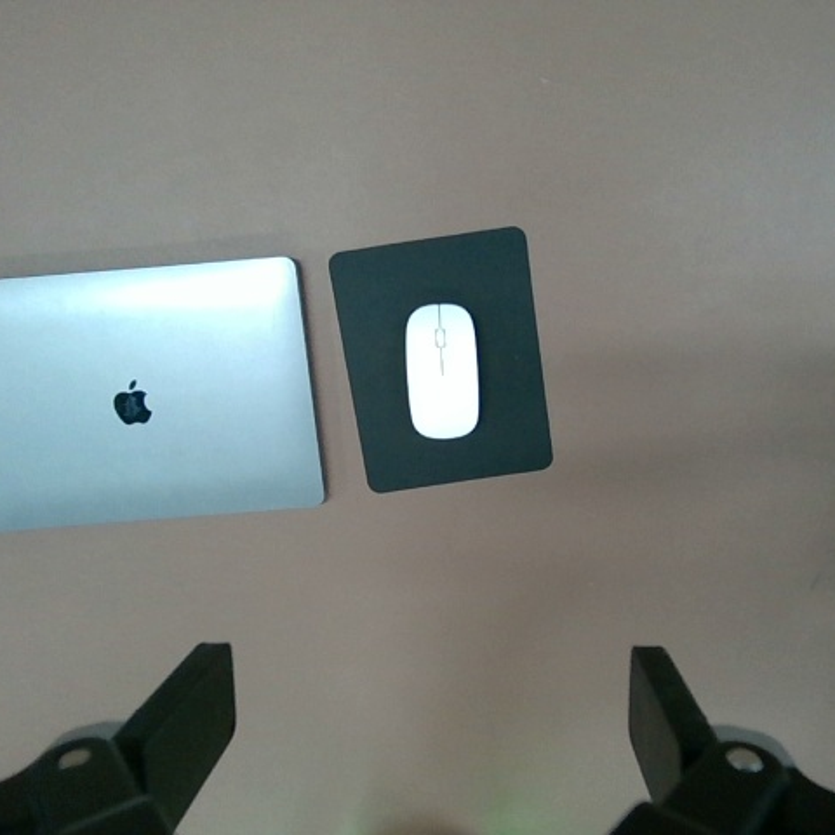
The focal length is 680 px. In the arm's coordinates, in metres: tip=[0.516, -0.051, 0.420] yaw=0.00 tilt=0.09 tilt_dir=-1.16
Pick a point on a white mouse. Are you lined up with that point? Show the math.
White mouse: pixel (444, 369)
Going straight down, the gripper lands at: (442, 416)
Gap right in the image ≈ 0.003 m
Gap up in the image ≈ 0.039 m
Image right, in the arm's axes = (cos(yaw), sin(yaw)) = (cos(0.00), sin(0.00)) = (1.000, 0.000)
Image up, in the arm's axes = (-sin(yaw), cos(yaw)) = (0.000, 1.000)
Move = gap right × image right + gap up × image up = 0.003 × (1.000, 0.000) + 0.039 × (0.000, 1.000) = (0.003, 0.039) m
Target = tip + move = (0.516, -0.051) + (0.003, 0.039) = (0.519, -0.012) m
Distance to move = √(0.003² + 0.039²) = 0.039 m
Lined up (within 0.02 m)? 0.039 ≥ 0.02, so no
